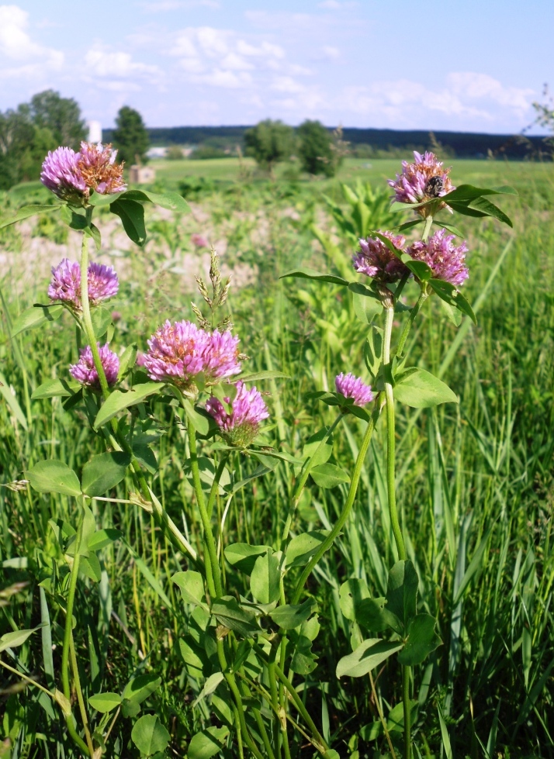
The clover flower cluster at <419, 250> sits 0.527 m from the camera.
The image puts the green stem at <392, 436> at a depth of 0.502 m.
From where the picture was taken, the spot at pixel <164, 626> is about 0.712 m away.
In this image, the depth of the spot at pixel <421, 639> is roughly 0.516 m.
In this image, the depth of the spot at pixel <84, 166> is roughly 0.505 m.
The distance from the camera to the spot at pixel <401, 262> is 0.522 m.
